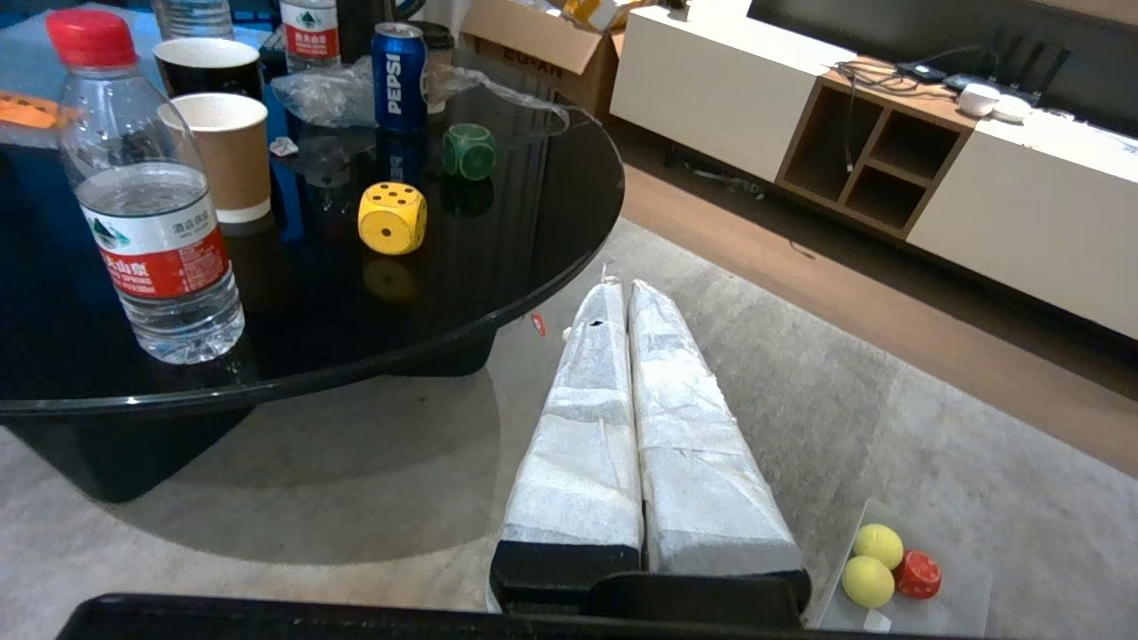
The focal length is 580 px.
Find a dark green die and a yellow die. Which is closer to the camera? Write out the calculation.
Dark green die: at (469, 150), depth: about 63.0 cm
Yellow die: at (391, 218), depth: about 49.5 cm
Depths: 49.5 < 63.0
Answer: yellow die
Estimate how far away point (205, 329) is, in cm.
38.3
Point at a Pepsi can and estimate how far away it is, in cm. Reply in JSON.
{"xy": [399, 76], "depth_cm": 67.8}
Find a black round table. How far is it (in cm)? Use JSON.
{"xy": [497, 267], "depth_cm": 53.0}
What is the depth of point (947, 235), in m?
1.430
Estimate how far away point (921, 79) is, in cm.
151.9
